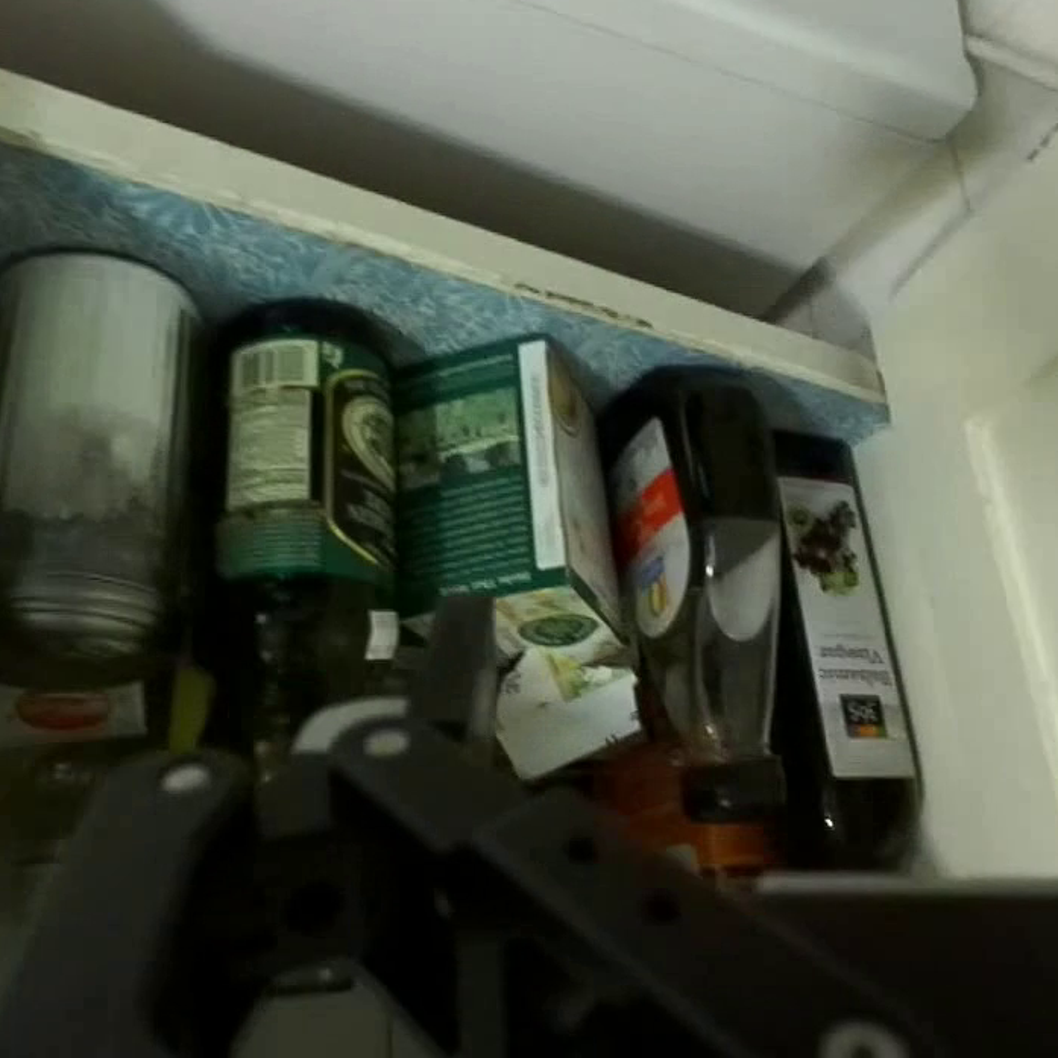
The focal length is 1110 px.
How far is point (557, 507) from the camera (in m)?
0.412
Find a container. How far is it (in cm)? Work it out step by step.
Position in the image: (59, 551)
Edges: (53, 684), (80, 253)
Size in pixels = sqrt((80 - 53)^2 + (684 - 253)^2) = 432 px
Actual size ≈ 14.4 cm
Distance from the camera = focal length * actual size / size in pixels = 1110 * 14.4 / 432 = 37.0 cm
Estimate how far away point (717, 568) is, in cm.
43.8
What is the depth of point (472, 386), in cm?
44.4
